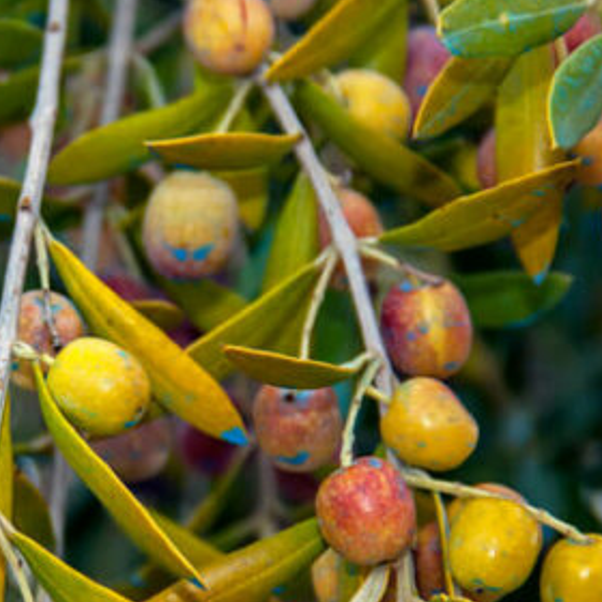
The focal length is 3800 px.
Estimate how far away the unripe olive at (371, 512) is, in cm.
73.0
